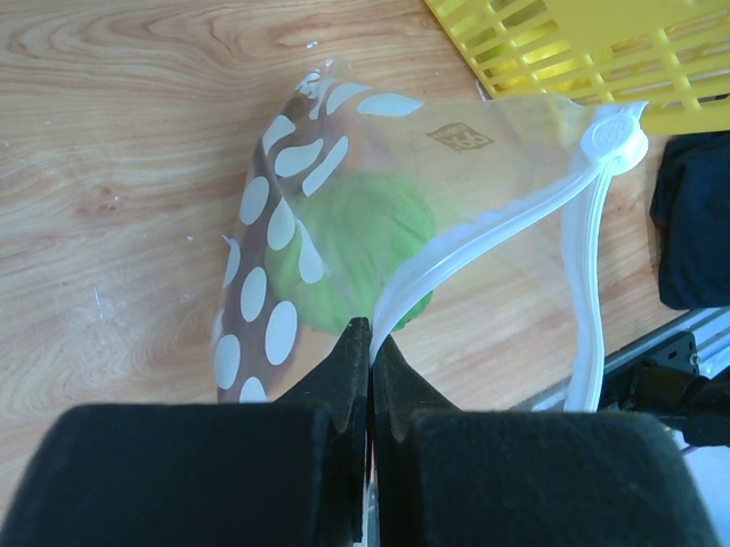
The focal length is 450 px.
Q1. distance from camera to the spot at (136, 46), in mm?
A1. 285 millimetres.

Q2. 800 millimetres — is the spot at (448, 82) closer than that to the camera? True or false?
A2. True.

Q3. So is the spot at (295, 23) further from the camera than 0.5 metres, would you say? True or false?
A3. False.

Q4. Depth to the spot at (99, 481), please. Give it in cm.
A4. 3.1 centimetres.

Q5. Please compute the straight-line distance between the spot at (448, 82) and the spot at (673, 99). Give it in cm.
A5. 17.4 centimetres.

